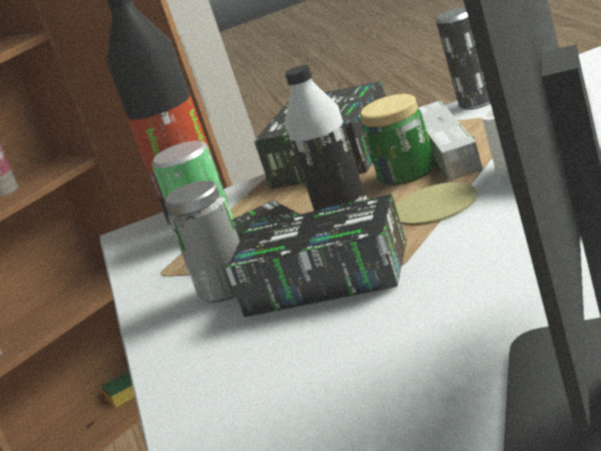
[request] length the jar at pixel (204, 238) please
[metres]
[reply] 0.14
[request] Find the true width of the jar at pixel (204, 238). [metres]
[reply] 0.06
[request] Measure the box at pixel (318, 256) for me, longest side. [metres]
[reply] 0.20
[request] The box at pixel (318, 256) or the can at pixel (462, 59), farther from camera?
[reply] can
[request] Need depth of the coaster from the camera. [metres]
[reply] 1.41
